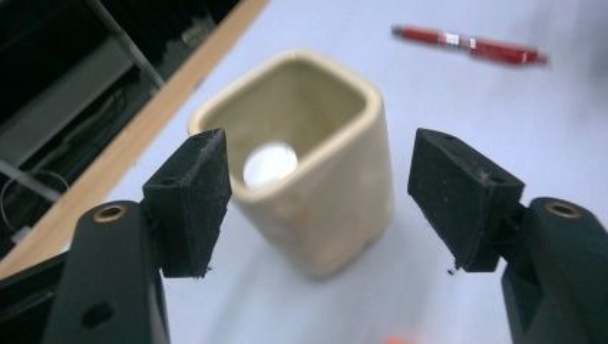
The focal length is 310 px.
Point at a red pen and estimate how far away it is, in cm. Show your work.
Location: (504, 53)
Edge pixels: (393, 32), (546, 60)
Span in pixels = √((546 − 393)² + (60 − 32)²) = 156 px
Physical span ≈ 14.2 cm
Distance from the camera = focal length × physical span ÷ span in pixels = 310 × 14.2 ÷ 156 = 28.2 cm
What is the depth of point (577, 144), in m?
0.210
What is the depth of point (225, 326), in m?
0.204
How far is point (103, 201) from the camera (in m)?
0.307
